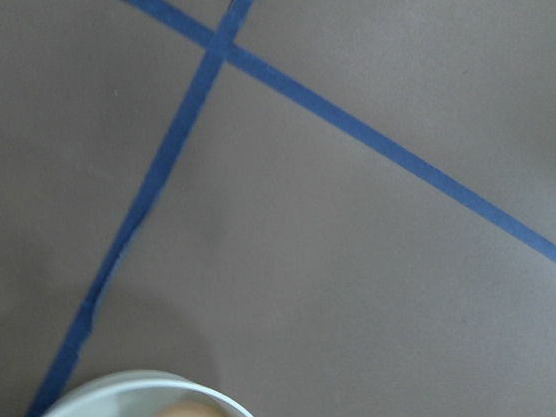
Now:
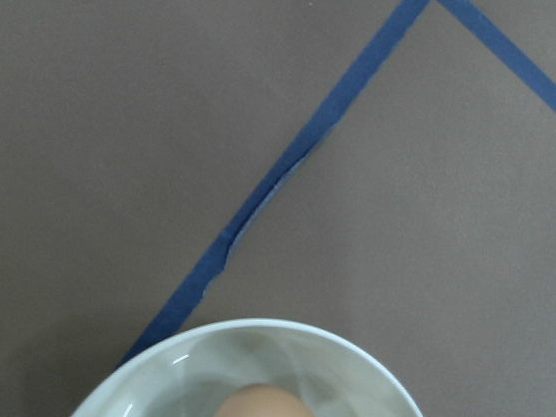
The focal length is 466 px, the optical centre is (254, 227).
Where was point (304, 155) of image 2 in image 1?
[139, 222]
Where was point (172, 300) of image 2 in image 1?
[53, 368]
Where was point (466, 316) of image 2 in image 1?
[300, 314]
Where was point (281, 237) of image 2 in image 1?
[134, 293]
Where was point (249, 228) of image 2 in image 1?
[106, 293]
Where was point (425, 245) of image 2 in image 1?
[257, 268]
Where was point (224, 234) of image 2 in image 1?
[85, 303]
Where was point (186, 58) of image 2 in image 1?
[14, 165]
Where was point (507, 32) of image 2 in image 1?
[293, 77]
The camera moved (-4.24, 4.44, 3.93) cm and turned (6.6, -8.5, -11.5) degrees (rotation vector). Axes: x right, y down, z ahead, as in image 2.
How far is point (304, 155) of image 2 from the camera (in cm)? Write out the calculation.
Same point in image 1: (139, 222)
Lens distortion: small
With the camera's turn undone = (139, 222) rotated by (-6.6, 8.5, 11.5) degrees = (208, 259)
Shift in y = 259 − 155 = 104 px
Pixels from centre = 259 − 227 = 32 px
Depth = (focal length × move down − pixels from centre × move ahead) ÷ shift = (466 × 4.44 − 32 × 3.93) ÷ 104 = (2069.04 − 125.76) ÷ 104 = 1943.28 ÷ 104 = 18.7 cm
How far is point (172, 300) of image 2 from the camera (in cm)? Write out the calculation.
Same point in image 1: (53, 368)
Lens distortion: small
With the camera's turn undone = (53, 368) rotated by (-6.6, 8.5, 11.5) degrees = (96, 383)
Shift in y = 383 − 300 = 83 px
Pixels from centre = 383 − 227 = 156 px
Depth = (focal length × move down − pixels from centre × move ahead) ÷ shift = (466 × 4.44 − 156 × 3.93) ÷ 83 = (2069.04 − 613.08) ÷ 83 = 1455.96 ÷ 83 = 17.5 cm
